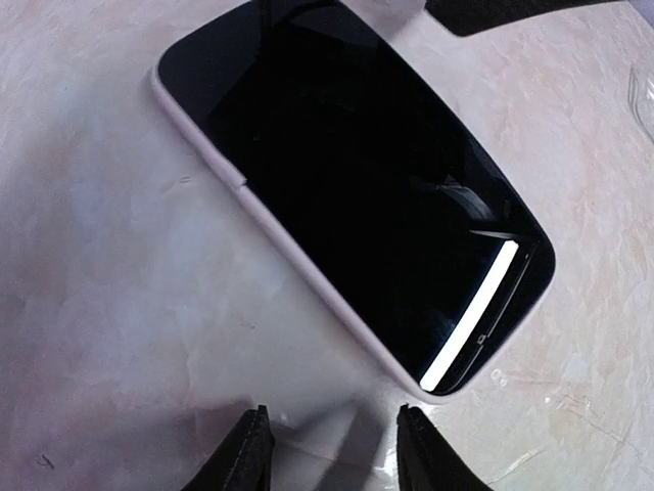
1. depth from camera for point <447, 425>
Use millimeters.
roughly 106 millimetres
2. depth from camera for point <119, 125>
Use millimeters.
roughly 109 millimetres
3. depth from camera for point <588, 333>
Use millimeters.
roughly 124 millimetres
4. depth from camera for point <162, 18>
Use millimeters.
roughly 122 millimetres
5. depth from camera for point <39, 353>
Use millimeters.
roughly 88 millimetres
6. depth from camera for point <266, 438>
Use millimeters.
roughly 91 millimetres
